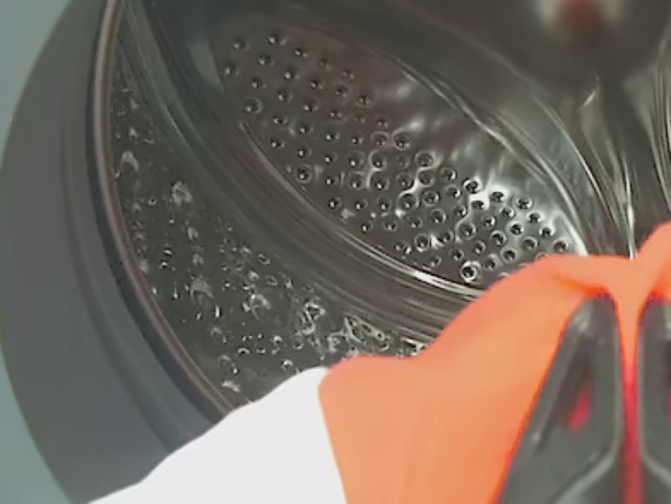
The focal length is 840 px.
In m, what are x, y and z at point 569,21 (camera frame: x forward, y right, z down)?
(0.456, 0.126, -0.130)

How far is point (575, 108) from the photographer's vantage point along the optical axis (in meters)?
0.485

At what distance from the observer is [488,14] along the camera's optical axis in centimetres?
46.6

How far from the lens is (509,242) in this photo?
536 millimetres

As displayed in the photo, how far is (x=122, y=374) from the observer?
267 mm

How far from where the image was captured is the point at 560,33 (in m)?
0.461

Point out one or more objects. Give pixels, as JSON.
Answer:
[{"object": "steel drum", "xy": [375, 158]}]

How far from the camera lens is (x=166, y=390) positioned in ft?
0.946

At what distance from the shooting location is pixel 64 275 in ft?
0.772

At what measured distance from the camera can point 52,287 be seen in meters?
0.225
